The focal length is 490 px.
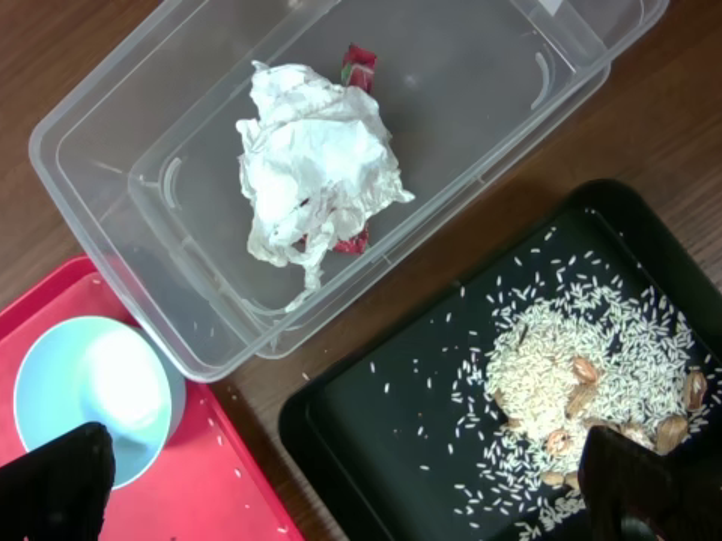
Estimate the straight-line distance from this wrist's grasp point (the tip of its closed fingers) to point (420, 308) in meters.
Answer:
0.255

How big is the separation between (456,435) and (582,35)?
28.6 cm

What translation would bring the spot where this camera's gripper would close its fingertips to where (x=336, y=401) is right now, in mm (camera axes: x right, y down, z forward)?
(-15, 61, 258)

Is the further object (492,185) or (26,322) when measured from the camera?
(26,322)

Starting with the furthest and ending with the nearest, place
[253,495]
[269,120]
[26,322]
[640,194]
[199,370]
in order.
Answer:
[26,322] > [253,495] > [640,194] > [269,120] > [199,370]

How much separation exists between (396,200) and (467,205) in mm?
51

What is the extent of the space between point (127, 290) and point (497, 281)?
23.6 centimetres

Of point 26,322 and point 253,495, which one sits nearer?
point 253,495

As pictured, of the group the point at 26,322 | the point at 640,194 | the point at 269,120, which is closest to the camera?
the point at 269,120

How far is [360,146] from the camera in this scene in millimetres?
309

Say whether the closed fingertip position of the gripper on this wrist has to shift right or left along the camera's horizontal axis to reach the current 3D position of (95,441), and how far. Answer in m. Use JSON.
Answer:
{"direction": "left", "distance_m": 0.045}

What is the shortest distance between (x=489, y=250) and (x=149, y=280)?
0.737ft

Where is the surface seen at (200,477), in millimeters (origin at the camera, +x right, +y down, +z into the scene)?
(-120, 156, 362)

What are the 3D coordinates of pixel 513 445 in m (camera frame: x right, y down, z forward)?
(0.104, 0.120, 0.335)

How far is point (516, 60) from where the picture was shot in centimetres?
34.3

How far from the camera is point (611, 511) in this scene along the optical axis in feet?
0.281

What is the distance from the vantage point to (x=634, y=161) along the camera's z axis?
0.335 m

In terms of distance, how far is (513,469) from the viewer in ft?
1.099

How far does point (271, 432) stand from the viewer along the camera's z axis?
35.9 centimetres

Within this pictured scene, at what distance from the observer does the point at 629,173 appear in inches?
13.19

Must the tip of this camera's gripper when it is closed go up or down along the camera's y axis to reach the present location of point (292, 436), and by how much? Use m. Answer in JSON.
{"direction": "down", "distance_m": 0.083}

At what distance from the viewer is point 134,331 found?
12.68 inches

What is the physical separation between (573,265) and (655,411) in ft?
0.355

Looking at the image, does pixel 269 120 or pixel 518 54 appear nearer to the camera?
pixel 269 120

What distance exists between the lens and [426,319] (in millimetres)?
346

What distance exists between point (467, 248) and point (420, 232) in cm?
3.5

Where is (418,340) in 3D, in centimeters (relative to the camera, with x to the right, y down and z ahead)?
(4.1, 4.9, 34.6)
